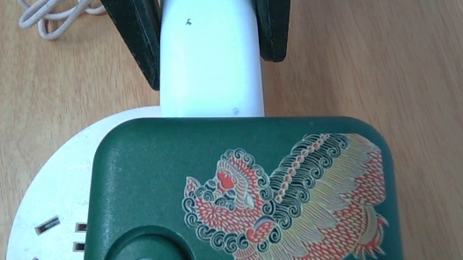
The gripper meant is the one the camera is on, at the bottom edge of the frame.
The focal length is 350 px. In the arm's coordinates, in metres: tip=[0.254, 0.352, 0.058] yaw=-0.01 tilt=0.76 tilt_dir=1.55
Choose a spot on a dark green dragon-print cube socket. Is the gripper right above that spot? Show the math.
Dark green dragon-print cube socket: at (242, 234)
Spot straight below the gripper: (243, 258)
Error right in the picture ≈ 0.000 m
Error up in the picture ≈ 0.005 m
Picture right, in the arm's axes = (cos(yaw), sin(yaw)) = (cos(-0.01), sin(-0.01)) = (1.000, -0.010)
Picture up, in the arm's axes = (-sin(yaw), cos(yaw)) = (0.010, 1.000)
Move = error right × picture right + error up × picture up = 0.000 × (1.000, -0.010) + 0.005 × (0.010, 1.000) = (0.000, 0.005) m
New position = tip + move = (0.254, 0.352) + (0.000, 0.005) = (0.254, 0.357) m
Length of the move = √(0.000² + 0.005²) = 0.005 m
Lined up (within 0.02 m)? 0.005 < 0.02, so yes
